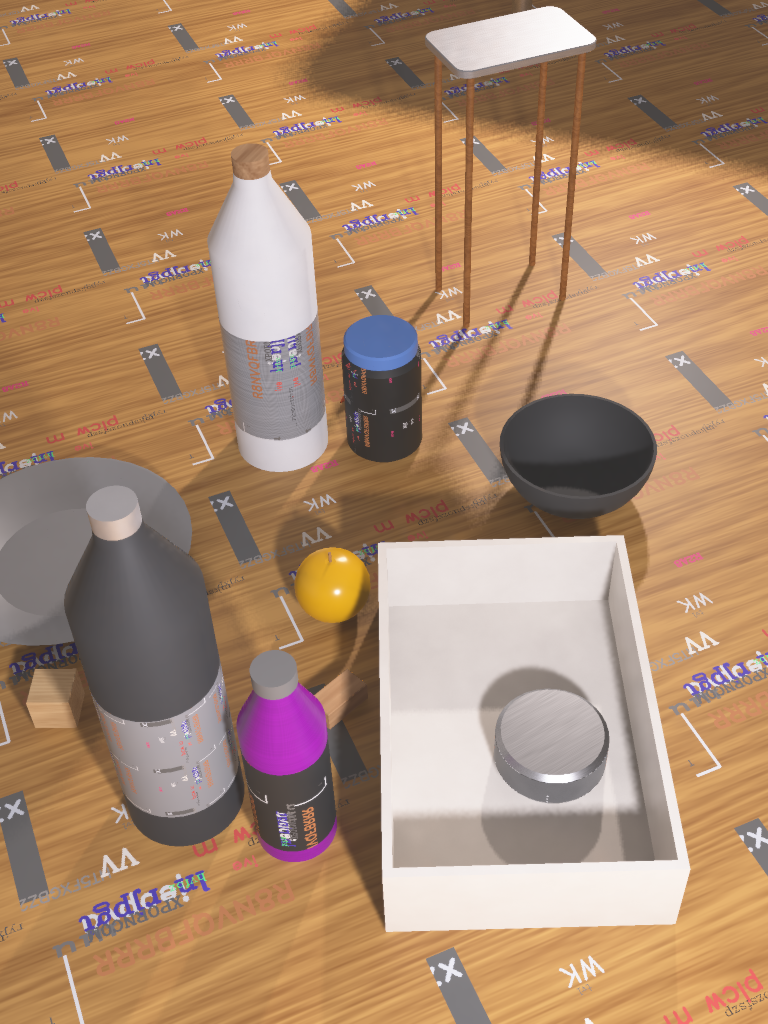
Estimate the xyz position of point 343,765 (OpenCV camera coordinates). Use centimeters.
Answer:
(-3.1, 19.5, 98.5)

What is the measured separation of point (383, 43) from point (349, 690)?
116.7 cm

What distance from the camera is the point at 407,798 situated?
959 millimetres

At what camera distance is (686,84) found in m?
1.731

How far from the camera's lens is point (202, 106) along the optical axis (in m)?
1.730

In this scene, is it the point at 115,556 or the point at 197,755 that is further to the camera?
the point at 197,755

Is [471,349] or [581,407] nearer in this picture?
[581,407]

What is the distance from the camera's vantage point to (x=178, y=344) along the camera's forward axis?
136.3cm

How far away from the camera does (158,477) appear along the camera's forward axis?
1183 mm

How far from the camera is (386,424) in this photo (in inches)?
46.50

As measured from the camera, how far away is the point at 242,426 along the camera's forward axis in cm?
119.7

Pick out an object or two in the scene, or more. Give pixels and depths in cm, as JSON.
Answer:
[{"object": "cube", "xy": [55, 698], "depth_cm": 99.6}, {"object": "bottle", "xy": [286, 761], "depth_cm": 83.7}]

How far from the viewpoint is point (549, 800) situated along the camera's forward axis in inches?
37.19

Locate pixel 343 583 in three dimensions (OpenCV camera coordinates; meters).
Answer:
(-0.033, 0.058, 1.047)

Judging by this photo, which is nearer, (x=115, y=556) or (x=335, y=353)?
(x=115, y=556)

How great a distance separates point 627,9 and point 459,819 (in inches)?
54.93

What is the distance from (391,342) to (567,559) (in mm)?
257

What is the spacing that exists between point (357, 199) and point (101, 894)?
0.928m
